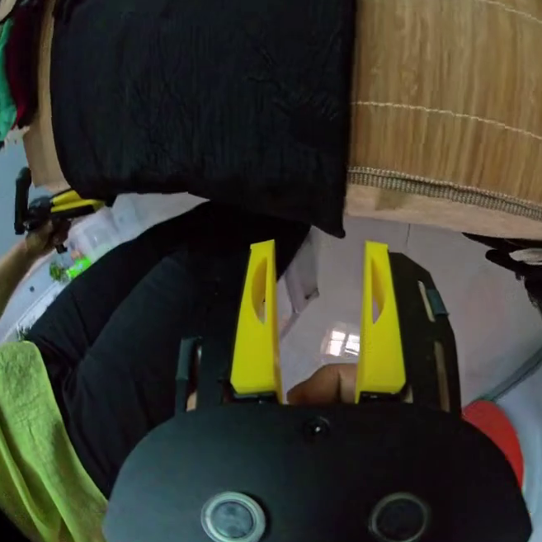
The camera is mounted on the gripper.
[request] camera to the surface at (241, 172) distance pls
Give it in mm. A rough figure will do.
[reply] around 121 mm
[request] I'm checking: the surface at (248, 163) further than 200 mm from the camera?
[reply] no
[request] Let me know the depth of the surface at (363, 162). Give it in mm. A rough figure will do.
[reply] around 85 mm
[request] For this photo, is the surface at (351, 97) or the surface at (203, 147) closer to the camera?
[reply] the surface at (351, 97)
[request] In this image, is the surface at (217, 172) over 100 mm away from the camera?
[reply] yes
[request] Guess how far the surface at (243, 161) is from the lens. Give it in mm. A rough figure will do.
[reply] around 114 mm
